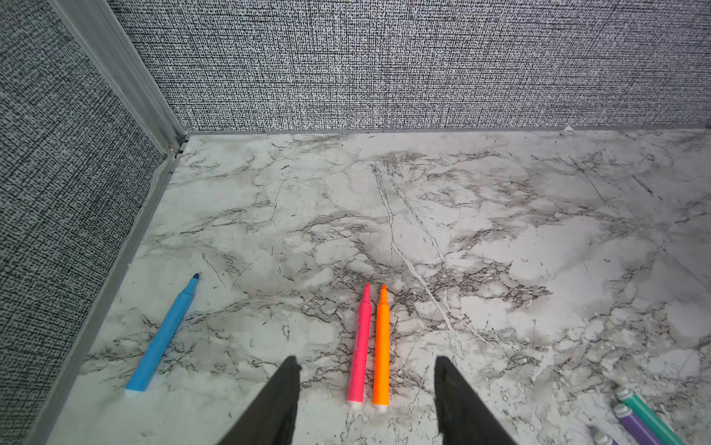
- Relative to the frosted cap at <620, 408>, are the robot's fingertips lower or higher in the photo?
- In the photo, the robot's fingertips appear higher than the frosted cap at <620, 408>.
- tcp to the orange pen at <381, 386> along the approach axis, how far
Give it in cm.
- About 9.4cm.
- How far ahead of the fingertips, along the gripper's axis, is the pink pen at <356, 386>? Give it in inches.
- About 3.7in, forward only.
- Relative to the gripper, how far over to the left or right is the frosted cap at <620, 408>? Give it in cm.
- Probably 26.4cm right.
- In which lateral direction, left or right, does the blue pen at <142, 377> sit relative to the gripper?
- left
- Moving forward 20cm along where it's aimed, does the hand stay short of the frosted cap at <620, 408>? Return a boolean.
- False
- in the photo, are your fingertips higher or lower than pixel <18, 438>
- The fingertips are higher in the photo.
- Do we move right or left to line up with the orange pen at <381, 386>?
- Pretty sure it's right.
